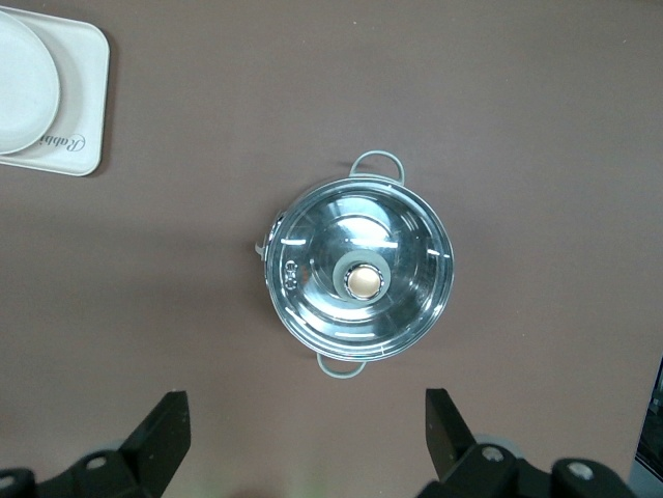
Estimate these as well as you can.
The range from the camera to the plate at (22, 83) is 59 cm.
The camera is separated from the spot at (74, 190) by 62 cm.
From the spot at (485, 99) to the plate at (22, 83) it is 70 cm.
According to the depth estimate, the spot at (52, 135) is 60 cm from the camera.
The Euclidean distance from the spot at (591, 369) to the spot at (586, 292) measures 14 cm.
